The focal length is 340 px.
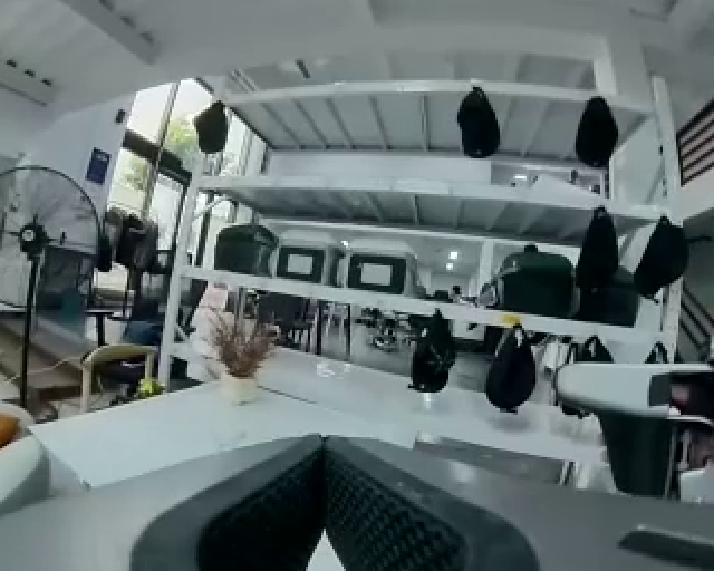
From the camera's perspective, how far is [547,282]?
117.9cm

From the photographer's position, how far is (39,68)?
2200 mm

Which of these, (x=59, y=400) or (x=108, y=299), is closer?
(x=59, y=400)

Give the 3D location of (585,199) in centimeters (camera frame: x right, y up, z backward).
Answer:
(78.7, 28.6, -103.9)

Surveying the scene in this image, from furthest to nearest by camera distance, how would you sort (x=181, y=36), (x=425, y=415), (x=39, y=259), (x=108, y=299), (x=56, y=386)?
1. (x=108, y=299)
2. (x=181, y=36)
3. (x=56, y=386)
4. (x=39, y=259)
5. (x=425, y=415)

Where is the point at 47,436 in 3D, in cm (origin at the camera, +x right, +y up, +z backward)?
(-57.4, -29.6, -45.3)

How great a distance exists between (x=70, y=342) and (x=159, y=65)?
8.512 feet

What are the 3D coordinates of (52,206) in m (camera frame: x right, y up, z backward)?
(-1.661, 0.435, -1.386)

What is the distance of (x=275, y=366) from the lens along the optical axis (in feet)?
4.71

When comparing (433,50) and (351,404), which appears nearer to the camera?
(351,404)

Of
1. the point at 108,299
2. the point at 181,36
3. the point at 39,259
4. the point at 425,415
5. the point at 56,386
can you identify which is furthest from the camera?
the point at 108,299

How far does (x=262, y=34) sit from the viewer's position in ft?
6.72

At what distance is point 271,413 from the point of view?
88.2 cm

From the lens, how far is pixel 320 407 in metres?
1.01

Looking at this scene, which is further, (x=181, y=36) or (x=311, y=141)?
(x=181, y=36)

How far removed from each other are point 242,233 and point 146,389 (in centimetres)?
80.3

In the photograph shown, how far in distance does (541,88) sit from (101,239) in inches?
192.63

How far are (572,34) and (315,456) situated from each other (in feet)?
7.96

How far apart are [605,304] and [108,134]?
534.8cm

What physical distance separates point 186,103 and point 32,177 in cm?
465.9

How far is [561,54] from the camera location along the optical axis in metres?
1.68

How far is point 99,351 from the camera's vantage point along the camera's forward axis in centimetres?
93.9

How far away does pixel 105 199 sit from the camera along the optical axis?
12.267ft
